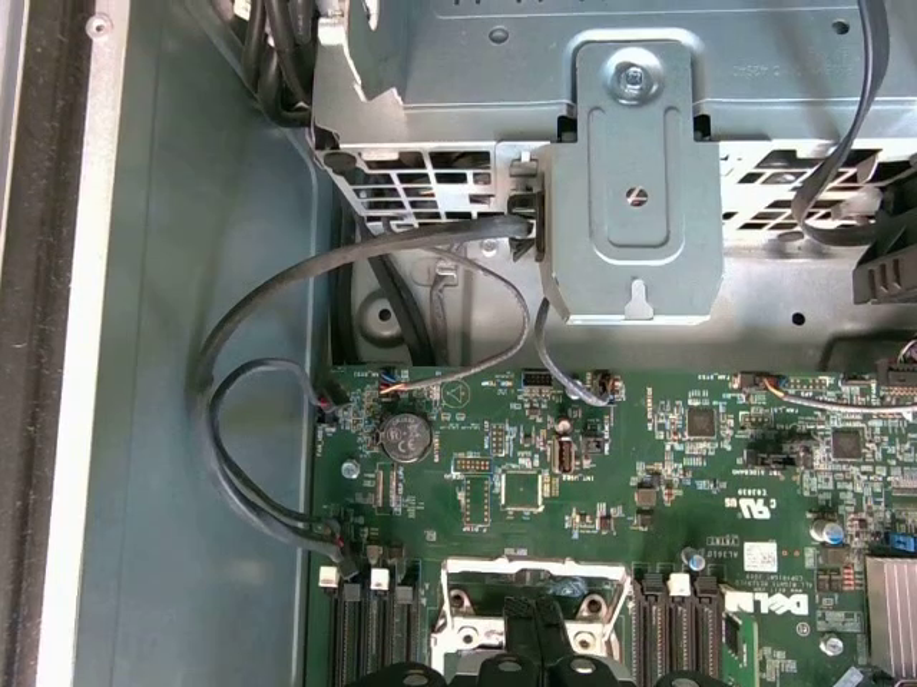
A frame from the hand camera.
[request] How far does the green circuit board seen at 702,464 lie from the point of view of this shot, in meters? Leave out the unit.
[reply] 0.234
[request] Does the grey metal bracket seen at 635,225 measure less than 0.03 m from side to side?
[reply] No.
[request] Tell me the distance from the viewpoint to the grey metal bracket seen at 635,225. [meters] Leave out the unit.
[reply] 0.163
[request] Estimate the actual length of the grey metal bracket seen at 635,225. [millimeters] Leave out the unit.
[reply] 84
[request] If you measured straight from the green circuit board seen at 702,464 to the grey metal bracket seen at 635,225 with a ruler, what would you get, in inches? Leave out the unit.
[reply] 4.7
